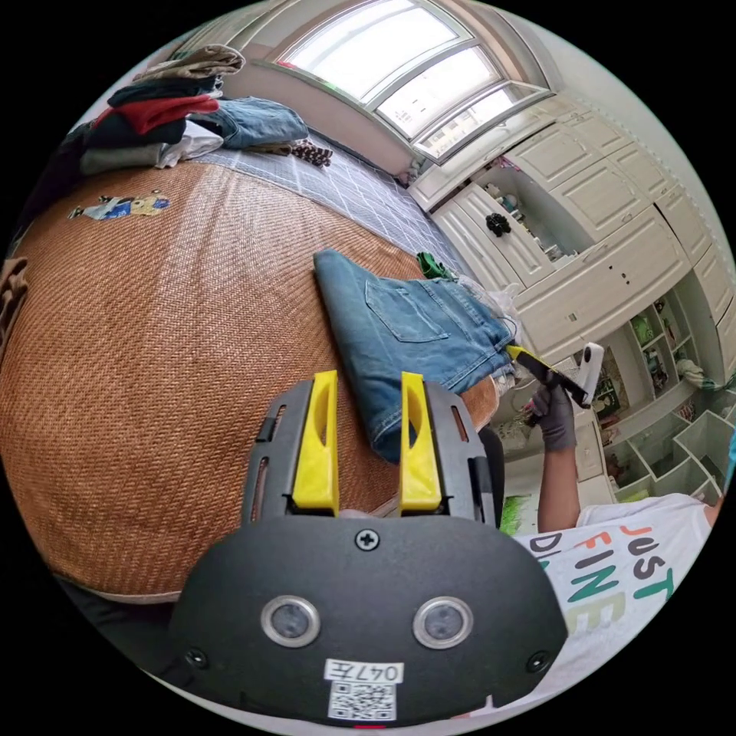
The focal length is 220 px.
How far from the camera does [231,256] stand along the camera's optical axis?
273 mm

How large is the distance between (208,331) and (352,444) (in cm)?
23.6

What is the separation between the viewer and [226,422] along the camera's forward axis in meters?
0.19

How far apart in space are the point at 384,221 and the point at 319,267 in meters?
0.88

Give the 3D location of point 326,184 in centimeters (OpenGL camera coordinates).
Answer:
(-19.9, 86.5, -74.9)

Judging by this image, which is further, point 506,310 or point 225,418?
point 506,310

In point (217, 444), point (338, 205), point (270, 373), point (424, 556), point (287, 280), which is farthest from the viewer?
point (338, 205)

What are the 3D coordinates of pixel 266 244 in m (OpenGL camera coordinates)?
(-0.197, 0.247, -0.341)

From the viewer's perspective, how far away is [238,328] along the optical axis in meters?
0.24

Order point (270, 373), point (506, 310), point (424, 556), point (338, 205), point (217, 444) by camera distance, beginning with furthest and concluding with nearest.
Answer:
point (506, 310) → point (338, 205) → point (270, 373) → point (217, 444) → point (424, 556)

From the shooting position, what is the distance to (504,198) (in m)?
1.57

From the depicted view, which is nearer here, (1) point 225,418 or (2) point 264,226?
(1) point 225,418

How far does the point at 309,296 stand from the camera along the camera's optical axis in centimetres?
35.8

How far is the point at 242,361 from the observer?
23.0cm

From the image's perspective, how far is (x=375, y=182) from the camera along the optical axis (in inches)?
59.10

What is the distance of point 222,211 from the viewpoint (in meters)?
0.29

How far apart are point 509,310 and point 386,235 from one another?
1.20m

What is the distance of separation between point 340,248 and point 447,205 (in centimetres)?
215.4

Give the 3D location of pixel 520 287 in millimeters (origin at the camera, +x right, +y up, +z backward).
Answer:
(1277, 726, -1478)

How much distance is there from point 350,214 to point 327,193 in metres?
0.14

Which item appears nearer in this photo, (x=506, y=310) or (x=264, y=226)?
(x=264, y=226)

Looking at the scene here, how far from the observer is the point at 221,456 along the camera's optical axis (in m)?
0.17

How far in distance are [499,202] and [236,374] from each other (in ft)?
8.51
